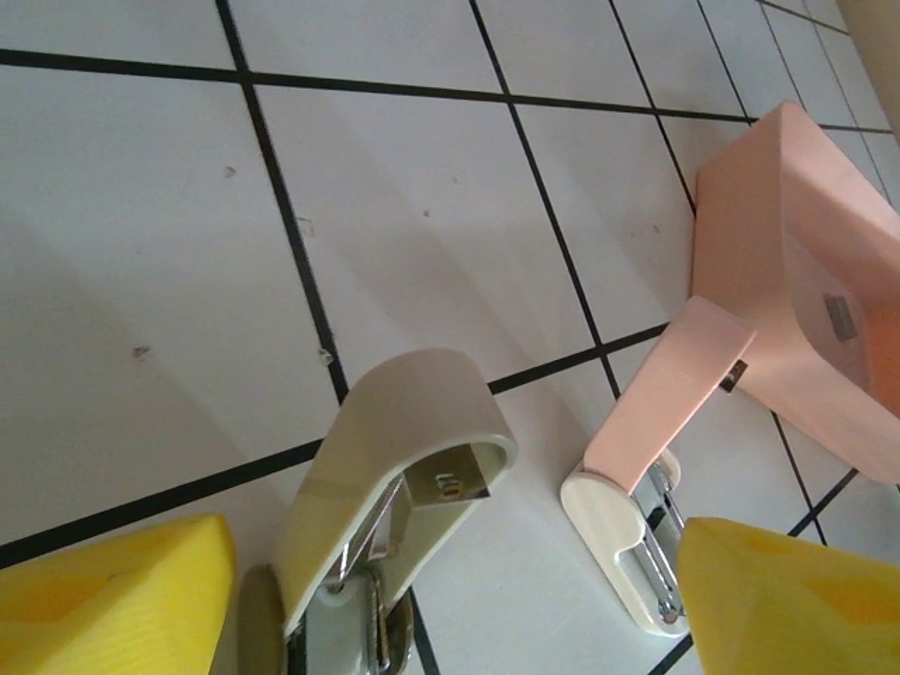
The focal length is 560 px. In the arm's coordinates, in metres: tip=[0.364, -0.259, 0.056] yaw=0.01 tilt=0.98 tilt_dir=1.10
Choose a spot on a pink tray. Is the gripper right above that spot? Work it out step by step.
Pink tray: at (795, 235)
Spot straight below the gripper: (343, 546)
Offset right in the image ≈ 0.254 m
Offset up in the image ≈ 0.164 m
Image right, in the arm's axes = (cos(yaw), sin(yaw)) = (cos(0.01), sin(0.01)) = (1.000, 0.010)
Image up, in the arm's axes = (-sin(yaw), cos(yaw)) = (-0.010, 1.000)
Move = offset right × image right + offset up × image up = 0.254 × (1.000, 0.010) + 0.164 × (-0.010, 1.000) = (0.252, 0.167) m
Target = tip + move = (0.364, -0.259) + (0.252, 0.167) = (0.616, -0.092) m
Distance to move = √(0.252² + 0.167²) = 0.302 m
Lined up (within 0.02 m)? 0.302 ≥ 0.02, so no
